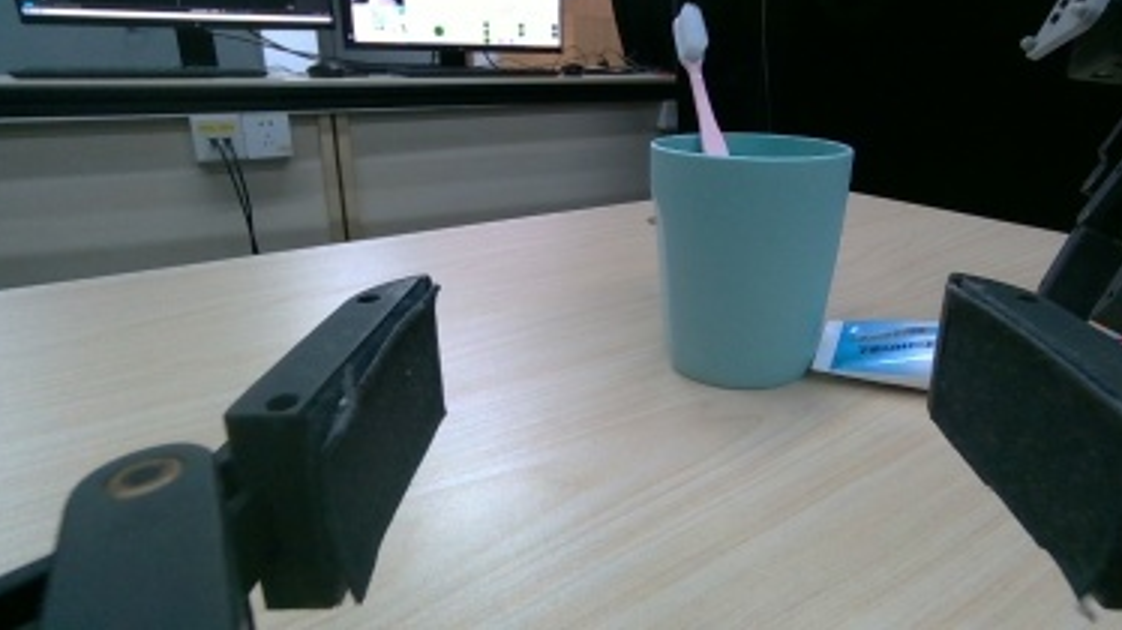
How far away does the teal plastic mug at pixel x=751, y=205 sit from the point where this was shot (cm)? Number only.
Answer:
24.8
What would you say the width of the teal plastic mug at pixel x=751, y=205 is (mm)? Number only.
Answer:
72
